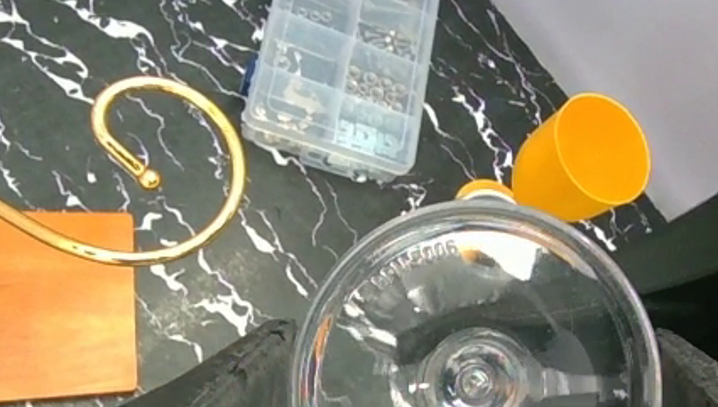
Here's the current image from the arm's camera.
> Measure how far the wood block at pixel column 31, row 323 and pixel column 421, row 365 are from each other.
41.1 cm
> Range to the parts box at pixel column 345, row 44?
61.1 cm
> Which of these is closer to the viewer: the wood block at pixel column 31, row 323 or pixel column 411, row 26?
The wood block at pixel column 31, row 323
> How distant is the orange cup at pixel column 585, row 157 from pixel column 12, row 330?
39.9 cm
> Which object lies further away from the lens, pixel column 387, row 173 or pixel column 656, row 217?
Pixel column 656, row 217
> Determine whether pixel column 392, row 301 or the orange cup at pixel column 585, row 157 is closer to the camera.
Pixel column 392, row 301
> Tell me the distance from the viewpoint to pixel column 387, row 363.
13.5 cm
